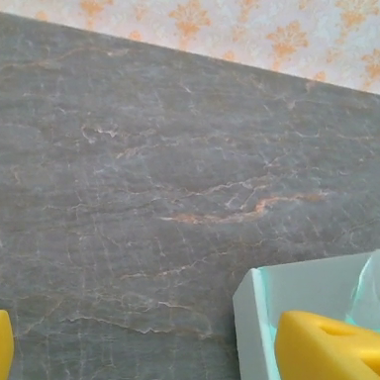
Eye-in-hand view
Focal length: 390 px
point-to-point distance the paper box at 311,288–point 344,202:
9 inches
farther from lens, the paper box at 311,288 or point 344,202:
point 344,202
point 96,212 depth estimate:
13 inches
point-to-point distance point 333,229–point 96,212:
9 inches
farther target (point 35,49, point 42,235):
point 35,49
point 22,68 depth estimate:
17 inches
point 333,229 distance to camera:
15 inches
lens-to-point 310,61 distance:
23 inches
